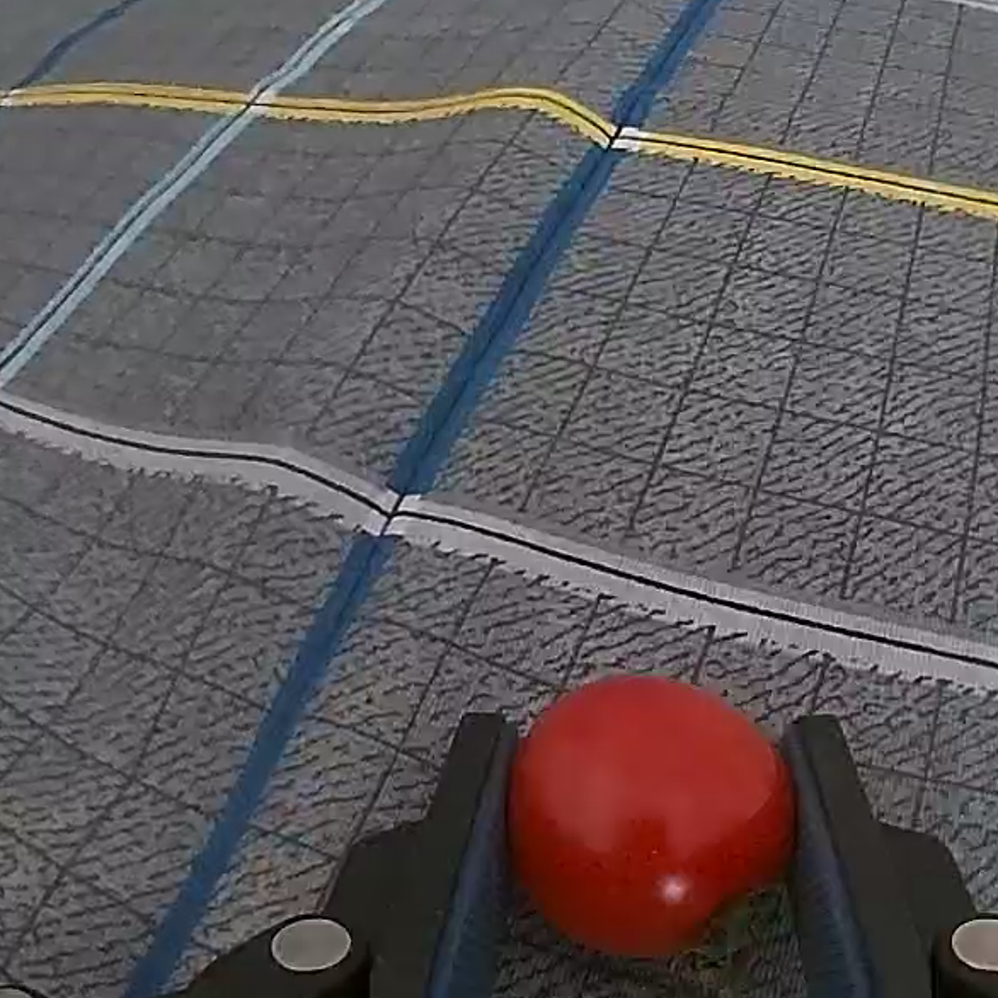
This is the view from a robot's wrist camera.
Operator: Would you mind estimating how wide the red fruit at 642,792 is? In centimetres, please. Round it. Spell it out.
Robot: three centimetres
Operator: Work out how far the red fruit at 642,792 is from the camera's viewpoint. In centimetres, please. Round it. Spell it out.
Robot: ten centimetres
